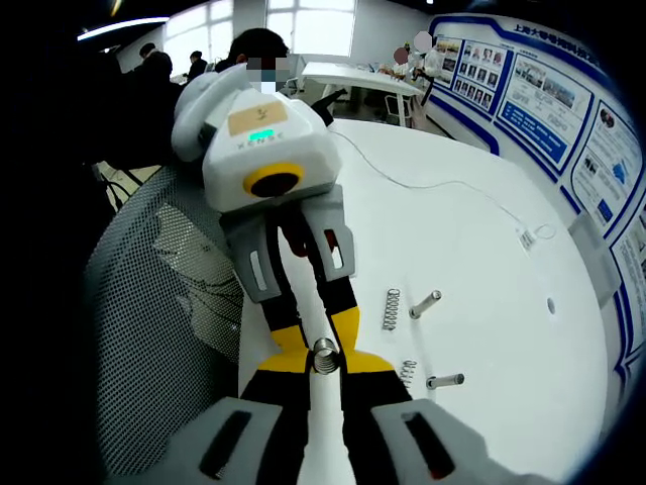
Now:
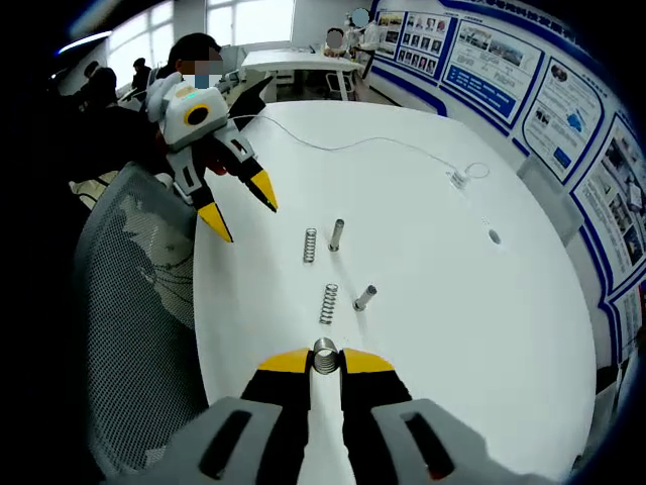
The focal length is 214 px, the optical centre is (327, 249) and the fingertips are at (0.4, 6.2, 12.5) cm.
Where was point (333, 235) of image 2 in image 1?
[420, 304]
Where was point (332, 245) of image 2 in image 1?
[414, 311]
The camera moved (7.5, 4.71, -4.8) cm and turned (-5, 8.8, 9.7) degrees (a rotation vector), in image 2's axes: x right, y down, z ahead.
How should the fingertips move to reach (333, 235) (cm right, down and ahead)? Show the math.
Same point in image 1: (420, 304)
Lens distortion: too large to triangulate
Estimated depth: about 28.9 cm
Right of the camera = (x - centre x) * depth / focal length = (333 - 327) * 28.9 / 214 = 0.8 cm
Down from the camera = (y - centre y) * depth / focal length = (235 - 249) * 28.9 / 214 = -1.9 cm
Offset = (right, down, depth) - fingertips = (0.8, -1.9, 28.9) - (0.4, 6.2, 12.5) = (0.4, -8.1, 16.4) cm
Between the fingers? no
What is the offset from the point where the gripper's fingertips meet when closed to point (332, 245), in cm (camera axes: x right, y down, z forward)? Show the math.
Same point in image 1: (414, 311)
Lens distortion: too large to triangulate
Estimated depth: about 30.6 cm
Right of the camera: about 0.8 cm
Down from the camera: about -0.7 cm
Offset = (right, down, depth) - fingertips = (0.8, -0.7, 30.6) - (0.4, 6.2, 12.5) = (0.4, -6.9, 18.1) cm
Between the fingers? no
